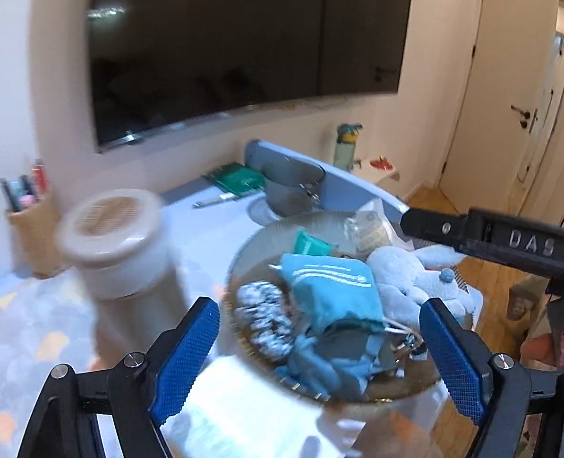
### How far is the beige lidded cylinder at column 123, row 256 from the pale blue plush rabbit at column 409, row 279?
255 millimeters.

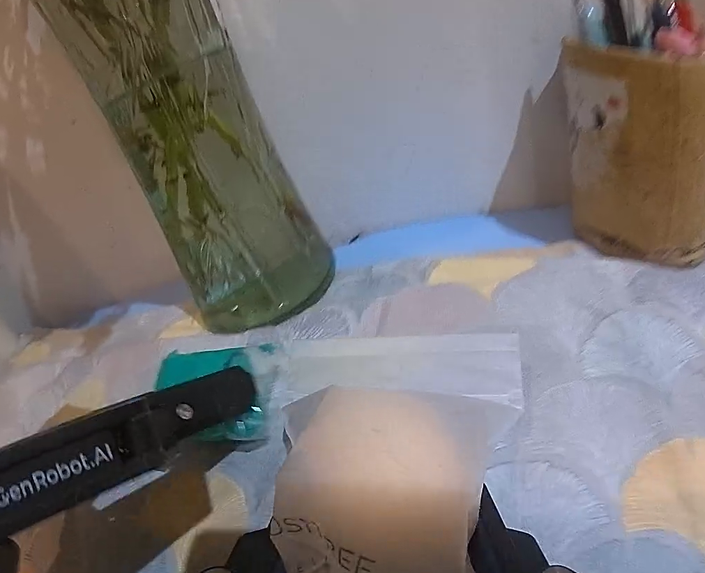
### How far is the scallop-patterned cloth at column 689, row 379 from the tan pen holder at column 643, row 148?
108 millimeters.

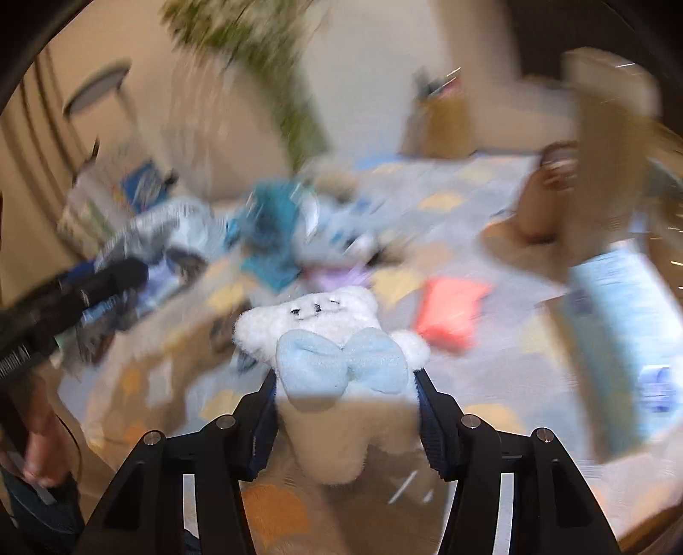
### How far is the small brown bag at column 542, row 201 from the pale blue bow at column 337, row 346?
233 millimeters.

